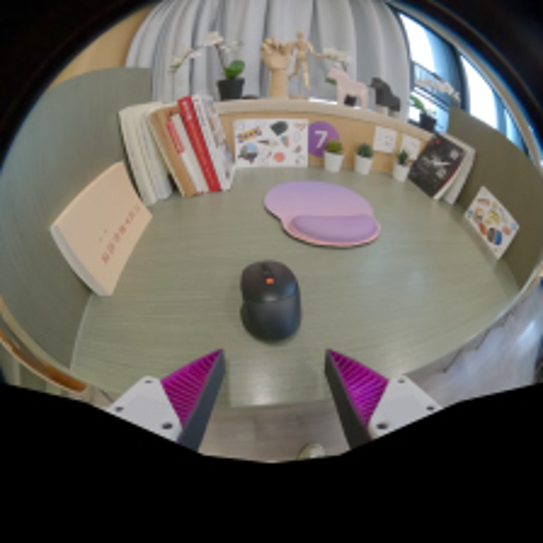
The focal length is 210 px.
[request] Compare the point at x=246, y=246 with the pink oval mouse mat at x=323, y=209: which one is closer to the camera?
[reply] The point at x=246, y=246.
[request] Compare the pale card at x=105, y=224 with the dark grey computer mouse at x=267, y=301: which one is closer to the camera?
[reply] The dark grey computer mouse.
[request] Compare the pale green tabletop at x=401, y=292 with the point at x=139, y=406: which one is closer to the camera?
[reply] The point at x=139, y=406.
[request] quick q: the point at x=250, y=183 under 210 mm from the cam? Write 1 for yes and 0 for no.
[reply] 0
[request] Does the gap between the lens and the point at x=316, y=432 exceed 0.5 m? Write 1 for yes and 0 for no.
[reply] 1
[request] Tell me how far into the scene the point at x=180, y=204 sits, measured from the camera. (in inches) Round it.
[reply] Approximately 17 in.
